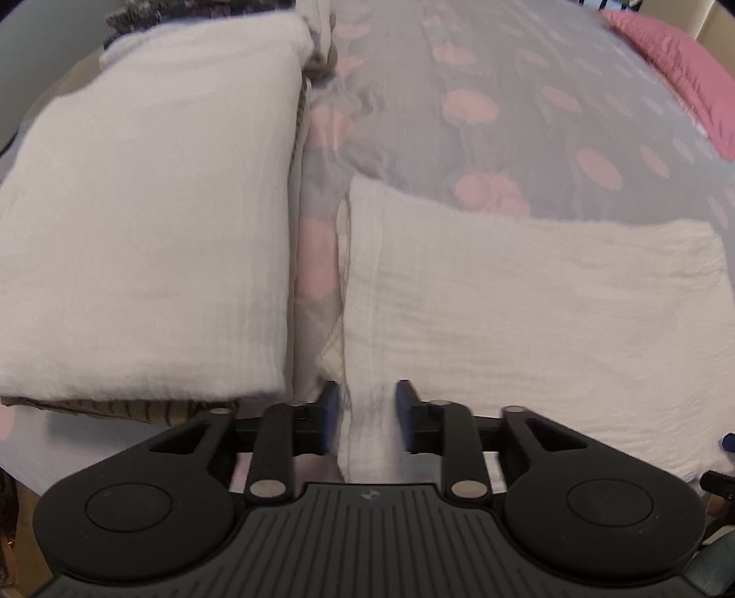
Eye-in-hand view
Length of the straight line joining point [435, 343] and the cream crinkled cloth at [529, 323], in millimeters? Number only.

66

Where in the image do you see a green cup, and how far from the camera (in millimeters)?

Not in this picture.

Give the pixel coordinates of a folded white cloth.

[146, 231]

